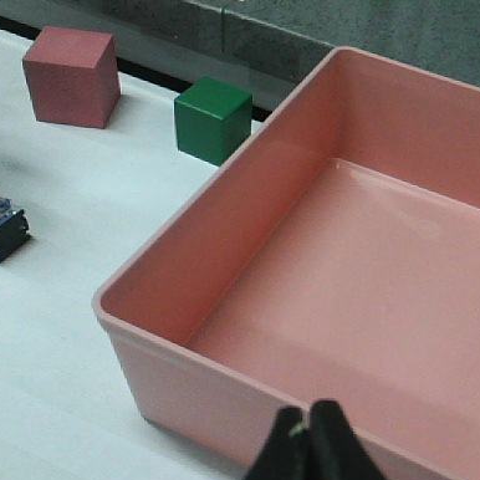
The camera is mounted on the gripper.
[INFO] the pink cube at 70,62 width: 0.08 metres
